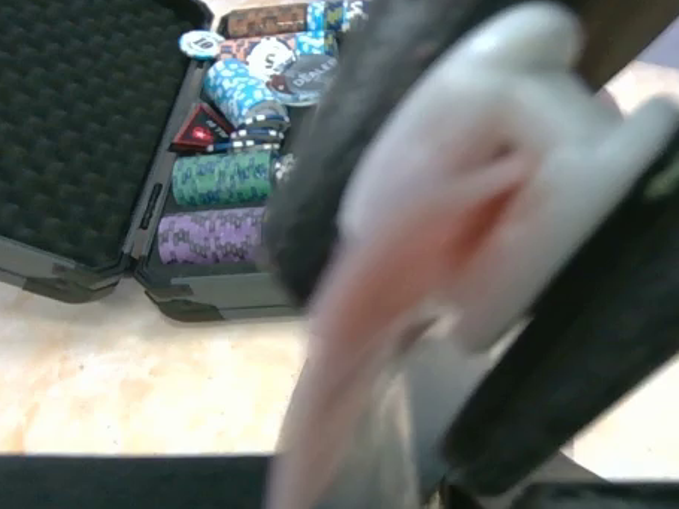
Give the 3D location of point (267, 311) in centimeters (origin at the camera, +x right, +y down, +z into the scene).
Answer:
(-4.6, 3.8, 43.7)

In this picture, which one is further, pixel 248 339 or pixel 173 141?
pixel 173 141

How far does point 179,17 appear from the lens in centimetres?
62.2

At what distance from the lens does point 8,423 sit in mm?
434

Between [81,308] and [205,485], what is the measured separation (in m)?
0.486

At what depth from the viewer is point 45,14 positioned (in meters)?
0.546

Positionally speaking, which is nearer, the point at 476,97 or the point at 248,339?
the point at 476,97

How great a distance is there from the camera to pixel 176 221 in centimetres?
43.1

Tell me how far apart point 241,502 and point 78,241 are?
43.8 centimetres

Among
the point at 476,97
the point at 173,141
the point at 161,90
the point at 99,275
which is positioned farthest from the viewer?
the point at 161,90

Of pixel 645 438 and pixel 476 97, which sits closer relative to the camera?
pixel 476 97

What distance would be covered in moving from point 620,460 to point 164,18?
20.86 inches

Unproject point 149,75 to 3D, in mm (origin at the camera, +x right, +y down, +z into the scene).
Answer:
(-155, -149, 565)

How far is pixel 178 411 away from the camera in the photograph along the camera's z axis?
417 millimetres

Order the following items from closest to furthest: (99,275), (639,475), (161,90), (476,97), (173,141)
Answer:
(476,97) < (639,475) < (99,275) < (173,141) < (161,90)

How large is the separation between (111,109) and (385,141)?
1.737 ft

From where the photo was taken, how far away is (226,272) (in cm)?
41.5

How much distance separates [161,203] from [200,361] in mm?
113

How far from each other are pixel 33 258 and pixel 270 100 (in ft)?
0.648

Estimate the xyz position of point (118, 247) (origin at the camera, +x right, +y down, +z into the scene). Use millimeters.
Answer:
(-144, -5, 449)

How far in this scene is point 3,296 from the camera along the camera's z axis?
50.8 cm

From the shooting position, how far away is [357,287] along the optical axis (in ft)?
0.130

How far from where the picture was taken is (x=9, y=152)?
461 millimetres
